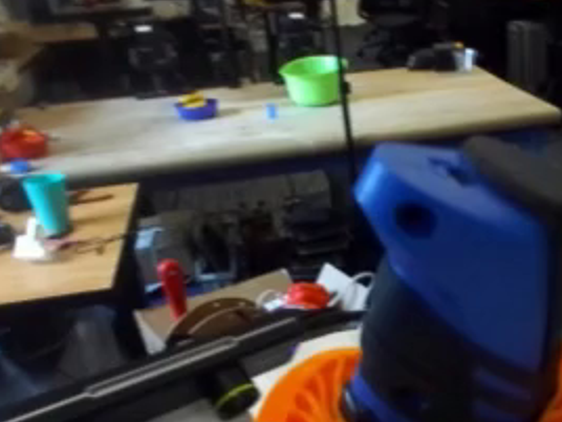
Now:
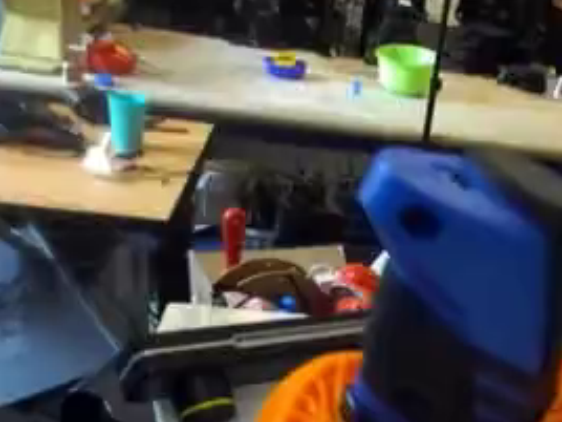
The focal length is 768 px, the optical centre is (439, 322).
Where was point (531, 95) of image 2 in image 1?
[444, 74]
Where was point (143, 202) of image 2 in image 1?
[83, 277]
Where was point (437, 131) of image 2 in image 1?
[358, 133]
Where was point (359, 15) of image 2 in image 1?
[263, 38]
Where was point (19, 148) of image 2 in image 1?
out of view
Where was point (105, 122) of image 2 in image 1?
[28, 208]
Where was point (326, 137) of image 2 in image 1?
[252, 166]
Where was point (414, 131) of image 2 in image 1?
[336, 138]
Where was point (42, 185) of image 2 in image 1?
out of view
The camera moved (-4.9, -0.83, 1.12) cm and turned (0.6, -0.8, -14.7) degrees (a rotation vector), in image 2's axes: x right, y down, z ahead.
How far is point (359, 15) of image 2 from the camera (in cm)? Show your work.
In image 1: (263, 38)
Lens distortion: small
Corrected for the turn = (263, 38) rotated by (-0.6, 0.8, 14.7) degrees = (351, 14)
Shift in x = 351 - 359 = -8 px, too small to triangulate
Depth ≈ 381.7 cm
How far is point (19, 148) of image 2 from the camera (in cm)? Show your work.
In image 1: out of view, so can't triangulate
Depth ≈ 154.3 cm
